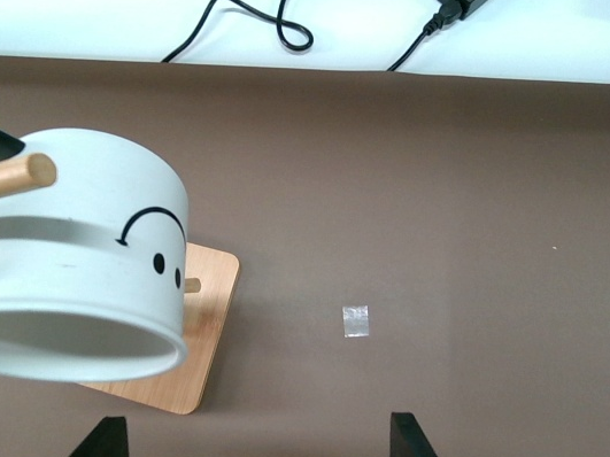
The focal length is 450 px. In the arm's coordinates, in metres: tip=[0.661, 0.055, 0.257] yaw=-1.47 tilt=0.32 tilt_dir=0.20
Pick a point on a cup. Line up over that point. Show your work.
Cup: pixel (64, 280)
Where the gripper would land: (289, 385)
Offset right in the picture ≈ -0.064 m
Offset up in the picture ≈ 0.051 m
Picture right, in the arm's axes = (cos(yaw), sin(yaw)) = (cos(-1.47), sin(-1.47)) = (0.101, -0.995)
Picture up, in the arm's axes = (-sin(yaw), cos(yaw)) = (0.995, 0.101)
Move = offset right * picture right + offset up * picture up = -0.064 * (0.101, -0.995) + 0.051 * (0.995, 0.101) = (0.044, 0.069) m
Goal = tip + move = (0.661, 0.055) + (0.044, 0.069) = (0.705, 0.124) m
Length of the move = sqrt(0.044^2 + 0.069^2) = 0.082 m
Lined up already (within 0.02 m)? 0.082 >= 0.02, so no
